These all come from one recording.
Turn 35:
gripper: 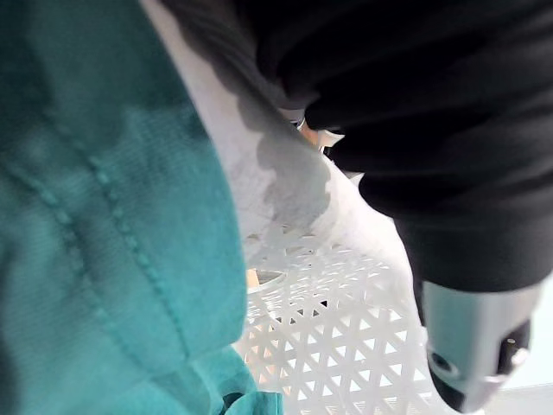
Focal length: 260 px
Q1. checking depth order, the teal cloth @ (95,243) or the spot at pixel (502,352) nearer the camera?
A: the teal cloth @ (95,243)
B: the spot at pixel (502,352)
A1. A

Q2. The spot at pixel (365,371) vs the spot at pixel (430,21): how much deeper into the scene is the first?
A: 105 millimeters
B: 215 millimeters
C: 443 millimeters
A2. A

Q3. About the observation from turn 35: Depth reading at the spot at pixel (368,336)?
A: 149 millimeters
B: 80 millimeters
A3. A

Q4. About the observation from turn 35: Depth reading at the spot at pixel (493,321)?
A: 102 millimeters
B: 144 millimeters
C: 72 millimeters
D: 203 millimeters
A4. C

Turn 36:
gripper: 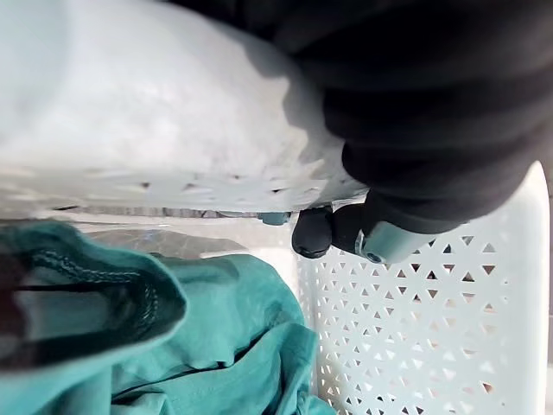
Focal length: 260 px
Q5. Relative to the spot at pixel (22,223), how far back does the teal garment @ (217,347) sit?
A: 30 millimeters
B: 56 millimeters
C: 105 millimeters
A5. B

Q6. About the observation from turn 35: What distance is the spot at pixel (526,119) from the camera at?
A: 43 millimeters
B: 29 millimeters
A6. A

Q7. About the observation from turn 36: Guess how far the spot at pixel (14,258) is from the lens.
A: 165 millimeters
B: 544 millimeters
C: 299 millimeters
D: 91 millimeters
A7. D

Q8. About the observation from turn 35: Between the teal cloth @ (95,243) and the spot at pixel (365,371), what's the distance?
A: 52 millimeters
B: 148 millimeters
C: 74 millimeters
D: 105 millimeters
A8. B

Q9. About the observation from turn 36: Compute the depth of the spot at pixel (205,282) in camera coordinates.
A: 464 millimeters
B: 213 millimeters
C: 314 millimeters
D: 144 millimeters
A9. D

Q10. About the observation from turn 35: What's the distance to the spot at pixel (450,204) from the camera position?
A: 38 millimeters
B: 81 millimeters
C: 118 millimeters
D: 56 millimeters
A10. D

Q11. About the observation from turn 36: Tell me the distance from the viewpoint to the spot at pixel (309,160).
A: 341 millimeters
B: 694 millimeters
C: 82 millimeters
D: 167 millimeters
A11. C

